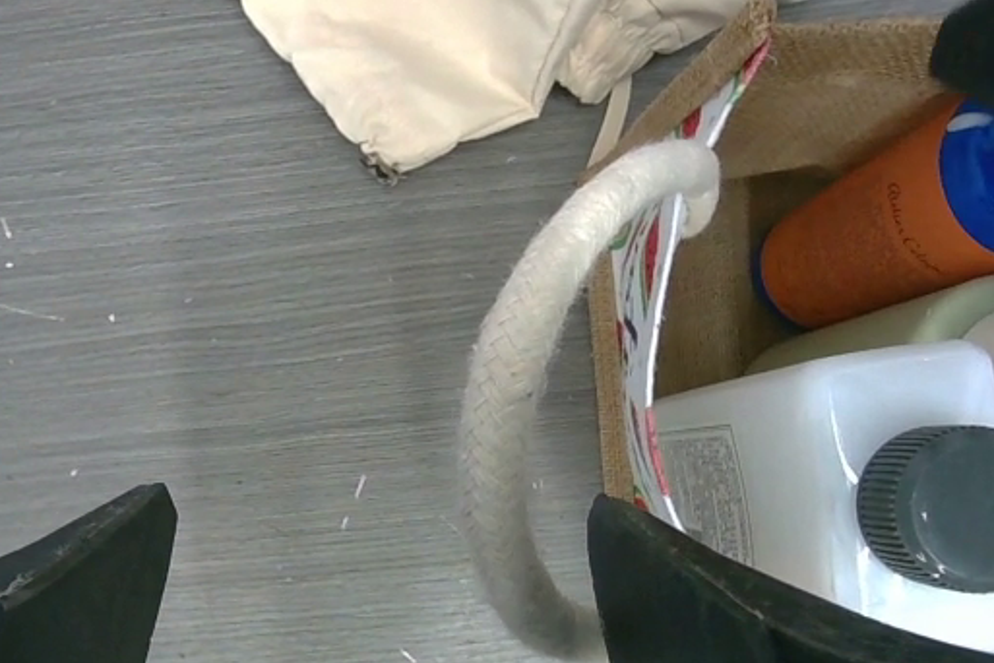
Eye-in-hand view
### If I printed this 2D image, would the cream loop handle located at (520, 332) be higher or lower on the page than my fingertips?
Higher.

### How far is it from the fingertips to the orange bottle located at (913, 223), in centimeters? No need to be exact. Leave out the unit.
19

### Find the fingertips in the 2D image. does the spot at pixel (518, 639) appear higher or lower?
Lower.

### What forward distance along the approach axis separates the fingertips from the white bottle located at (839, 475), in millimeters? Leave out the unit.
20

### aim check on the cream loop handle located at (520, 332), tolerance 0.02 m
No.

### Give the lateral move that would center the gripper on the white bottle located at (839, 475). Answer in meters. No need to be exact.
right 0.11

